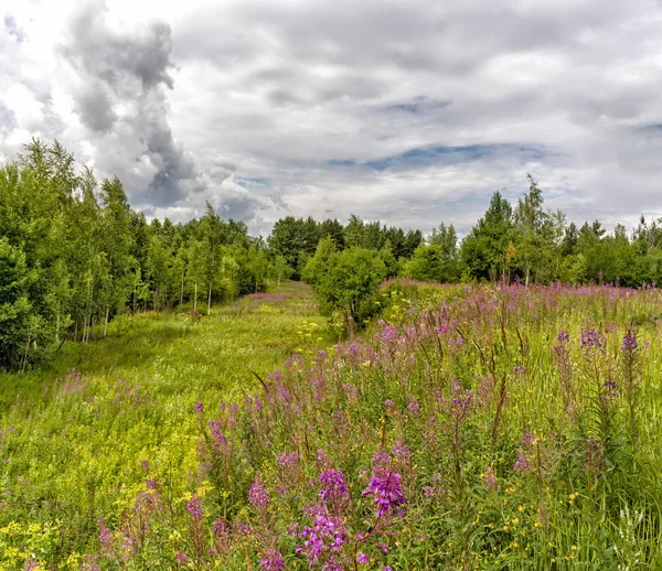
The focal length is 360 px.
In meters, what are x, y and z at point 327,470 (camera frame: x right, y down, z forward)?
(-0.02, 0.94, 1.84)

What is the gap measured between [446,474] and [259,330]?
1940 cm

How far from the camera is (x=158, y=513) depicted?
123 inches

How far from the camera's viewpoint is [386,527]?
71.5 inches

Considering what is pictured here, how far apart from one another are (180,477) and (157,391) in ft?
16.8

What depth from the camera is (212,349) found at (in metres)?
15.8

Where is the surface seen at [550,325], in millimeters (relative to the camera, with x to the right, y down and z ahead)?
(3480, 640, 5766)

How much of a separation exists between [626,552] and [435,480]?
0.89 metres

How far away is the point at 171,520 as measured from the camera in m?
3.29

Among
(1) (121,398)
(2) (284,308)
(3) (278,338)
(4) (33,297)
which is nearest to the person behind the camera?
(1) (121,398)

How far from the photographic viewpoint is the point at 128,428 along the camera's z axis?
787cm

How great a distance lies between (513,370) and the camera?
161 inches

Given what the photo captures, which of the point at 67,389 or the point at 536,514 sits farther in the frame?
the point at 67,389

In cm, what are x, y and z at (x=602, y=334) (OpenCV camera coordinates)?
(330, 60, 441)

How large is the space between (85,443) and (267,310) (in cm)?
2265

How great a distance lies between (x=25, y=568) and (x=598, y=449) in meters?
4.56

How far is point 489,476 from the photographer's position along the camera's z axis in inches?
82.7

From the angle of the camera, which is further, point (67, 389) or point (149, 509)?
point (67, 389)

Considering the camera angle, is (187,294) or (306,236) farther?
(306,236)

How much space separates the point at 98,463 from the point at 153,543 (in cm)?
427

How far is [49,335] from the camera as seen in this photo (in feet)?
39.0

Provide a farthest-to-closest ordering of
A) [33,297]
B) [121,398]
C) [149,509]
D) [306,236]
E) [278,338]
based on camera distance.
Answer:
[306,236], [278,338], [33,297], [121,398], [149,509]

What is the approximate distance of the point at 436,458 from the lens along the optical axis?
7.61 feet
